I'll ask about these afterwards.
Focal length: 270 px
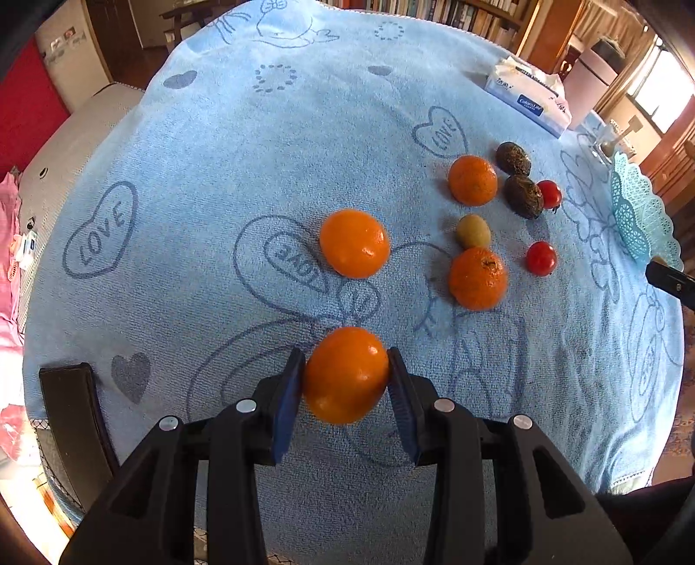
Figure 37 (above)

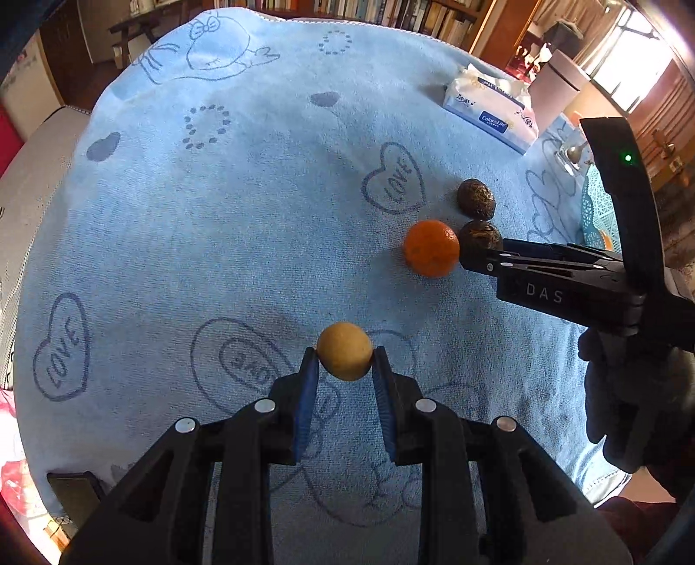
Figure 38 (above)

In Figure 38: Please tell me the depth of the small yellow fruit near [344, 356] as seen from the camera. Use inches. 4.3 inches.
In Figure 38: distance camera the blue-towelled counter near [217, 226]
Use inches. 6.9 inches.
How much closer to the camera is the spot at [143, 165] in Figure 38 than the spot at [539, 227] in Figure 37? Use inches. 1.3 inches.
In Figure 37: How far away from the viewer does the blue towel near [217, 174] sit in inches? 6.9 inches.
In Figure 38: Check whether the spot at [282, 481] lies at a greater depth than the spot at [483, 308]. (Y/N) N.
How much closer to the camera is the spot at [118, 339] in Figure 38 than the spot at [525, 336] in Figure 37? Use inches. 1.1 inches.
